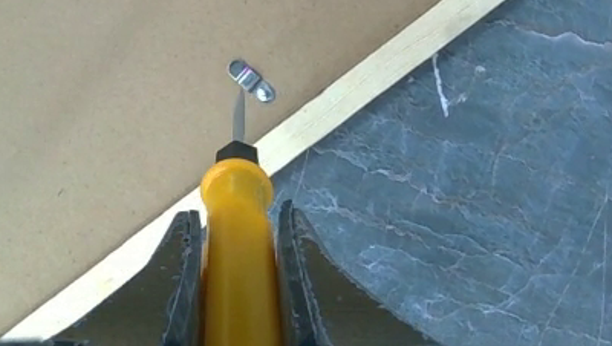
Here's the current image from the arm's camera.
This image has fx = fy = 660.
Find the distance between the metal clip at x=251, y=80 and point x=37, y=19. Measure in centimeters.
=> 9.6 cm
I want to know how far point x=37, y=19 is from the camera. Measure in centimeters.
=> 27.3 cm
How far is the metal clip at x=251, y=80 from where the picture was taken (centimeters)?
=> 27.6 cm
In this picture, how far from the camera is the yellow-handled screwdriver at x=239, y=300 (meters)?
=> 0.093 m
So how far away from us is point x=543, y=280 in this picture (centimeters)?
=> 29.1 cm
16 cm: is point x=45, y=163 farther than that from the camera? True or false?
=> true
